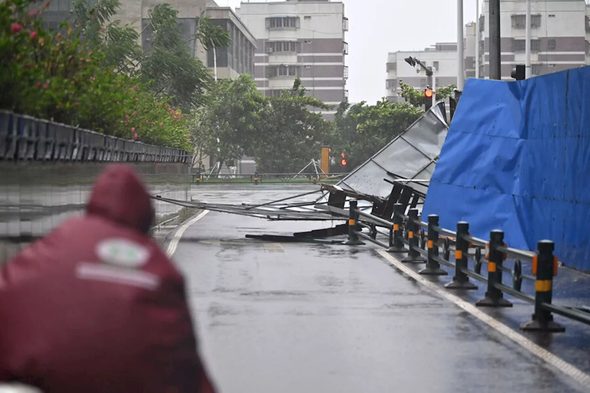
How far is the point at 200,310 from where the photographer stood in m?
13.2

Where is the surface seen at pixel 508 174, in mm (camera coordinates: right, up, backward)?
(3785, 385, -19906)

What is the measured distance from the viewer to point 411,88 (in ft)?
216

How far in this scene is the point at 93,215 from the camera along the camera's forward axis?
146 inches

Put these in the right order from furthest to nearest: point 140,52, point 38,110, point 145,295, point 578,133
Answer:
point 140,52 → point 578,133 → point 38,110 → point 145,295

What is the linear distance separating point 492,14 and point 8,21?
13961 mm

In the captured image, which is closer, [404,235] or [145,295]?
[145,295]

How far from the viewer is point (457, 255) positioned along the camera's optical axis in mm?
15914

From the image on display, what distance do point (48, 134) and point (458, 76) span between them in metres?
26.7

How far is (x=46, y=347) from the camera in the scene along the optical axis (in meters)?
3.53

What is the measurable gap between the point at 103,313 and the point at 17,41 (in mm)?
9005

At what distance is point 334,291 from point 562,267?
170 inches

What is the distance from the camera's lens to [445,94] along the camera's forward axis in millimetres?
68438

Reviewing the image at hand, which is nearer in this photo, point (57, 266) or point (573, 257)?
point (57, 266)

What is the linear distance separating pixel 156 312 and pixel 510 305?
1085cm

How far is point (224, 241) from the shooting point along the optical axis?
25.2m

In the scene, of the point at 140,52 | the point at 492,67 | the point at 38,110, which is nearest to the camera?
the point at 38,110

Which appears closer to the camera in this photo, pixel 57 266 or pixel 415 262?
pixel 57 266

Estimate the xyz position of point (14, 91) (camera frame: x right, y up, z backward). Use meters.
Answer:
(-3.00, 1.12, -11.97)

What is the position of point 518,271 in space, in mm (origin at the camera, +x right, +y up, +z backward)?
(2639, -880, -13219)

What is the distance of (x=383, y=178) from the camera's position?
26.8 m

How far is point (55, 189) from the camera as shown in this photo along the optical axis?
13.5 meters

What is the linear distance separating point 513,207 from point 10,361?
652 inches
